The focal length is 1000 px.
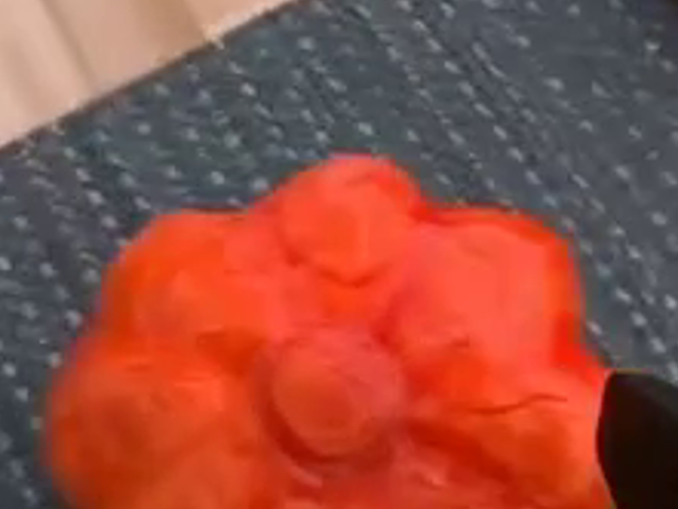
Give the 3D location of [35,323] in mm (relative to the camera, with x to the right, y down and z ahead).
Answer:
(-55, 12, 174)

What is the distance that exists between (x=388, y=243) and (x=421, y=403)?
21 millimetres

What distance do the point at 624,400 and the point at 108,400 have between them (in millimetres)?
59

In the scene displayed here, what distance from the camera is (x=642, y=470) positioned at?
106 mm

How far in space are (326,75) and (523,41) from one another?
0.127 feet

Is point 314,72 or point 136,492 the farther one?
point 314,72

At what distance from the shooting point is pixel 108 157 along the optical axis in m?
0.185

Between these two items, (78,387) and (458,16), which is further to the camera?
(458,16)

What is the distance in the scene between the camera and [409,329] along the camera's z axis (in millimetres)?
125

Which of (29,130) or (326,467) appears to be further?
(29,130)

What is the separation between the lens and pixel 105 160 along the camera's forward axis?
185 mm

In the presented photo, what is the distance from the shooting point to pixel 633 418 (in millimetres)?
108

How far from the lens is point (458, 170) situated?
7.55 inches

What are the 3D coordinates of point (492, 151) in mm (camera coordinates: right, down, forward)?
(28, -19, 194)

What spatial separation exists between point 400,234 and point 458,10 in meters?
0.085

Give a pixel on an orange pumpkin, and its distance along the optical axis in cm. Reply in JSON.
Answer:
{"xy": [329, 433], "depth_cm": 11.8}

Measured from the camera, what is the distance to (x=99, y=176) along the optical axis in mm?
184

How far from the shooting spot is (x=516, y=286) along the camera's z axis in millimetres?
132
